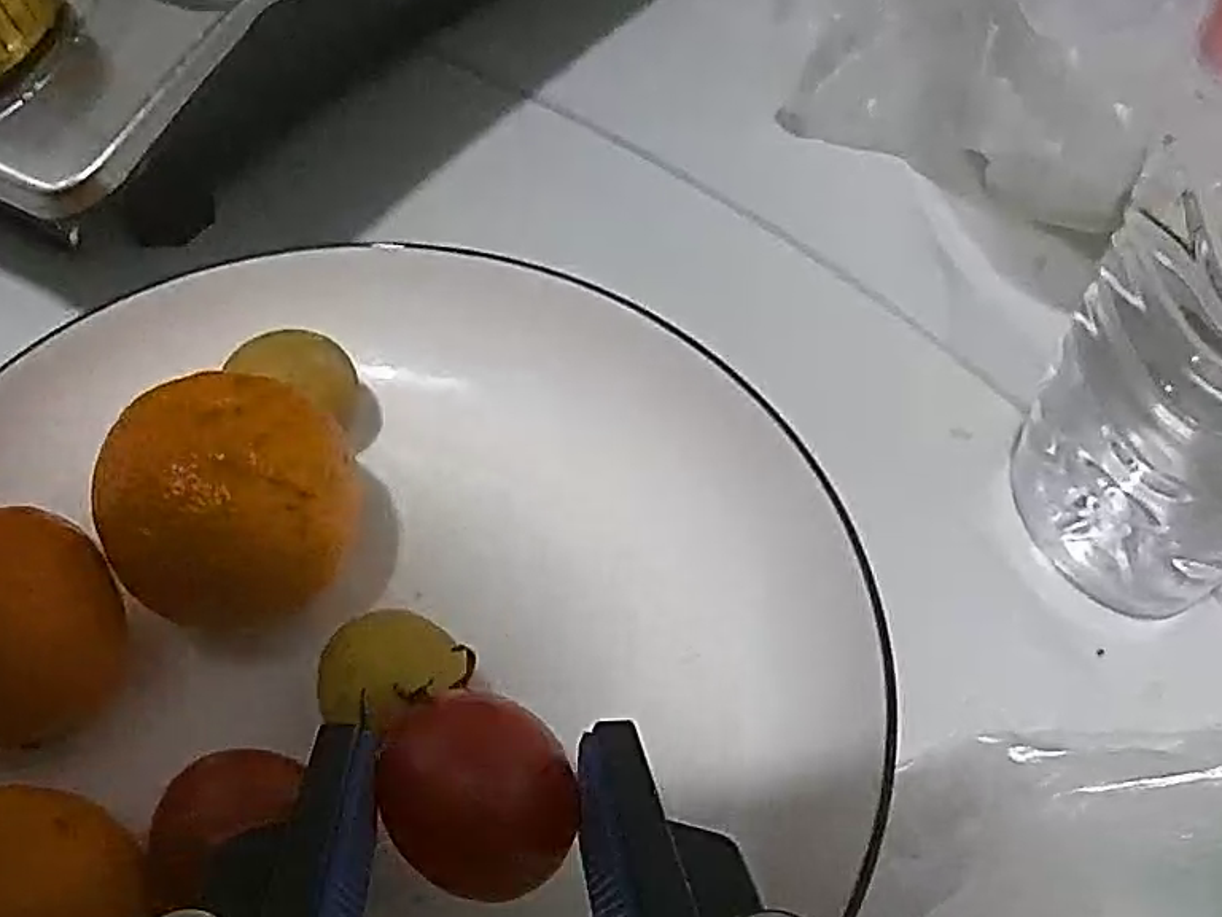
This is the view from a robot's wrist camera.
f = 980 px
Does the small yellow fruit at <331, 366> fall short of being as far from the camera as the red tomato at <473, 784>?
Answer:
No
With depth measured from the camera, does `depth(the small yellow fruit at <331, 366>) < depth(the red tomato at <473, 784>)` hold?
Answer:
No
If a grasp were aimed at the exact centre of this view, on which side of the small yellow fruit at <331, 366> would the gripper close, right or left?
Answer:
Right
